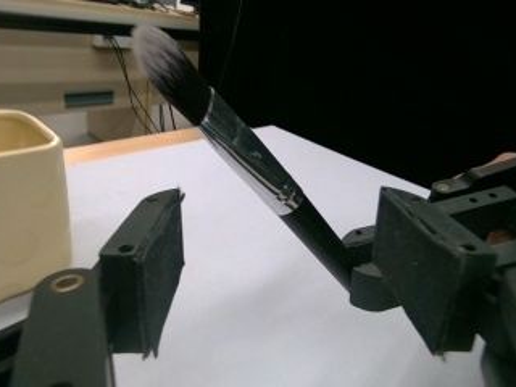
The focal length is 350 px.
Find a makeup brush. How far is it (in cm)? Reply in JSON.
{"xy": [166, 65], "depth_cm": 8.2}
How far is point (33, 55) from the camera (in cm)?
125.7
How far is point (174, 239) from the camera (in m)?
0.10
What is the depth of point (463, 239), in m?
0.07
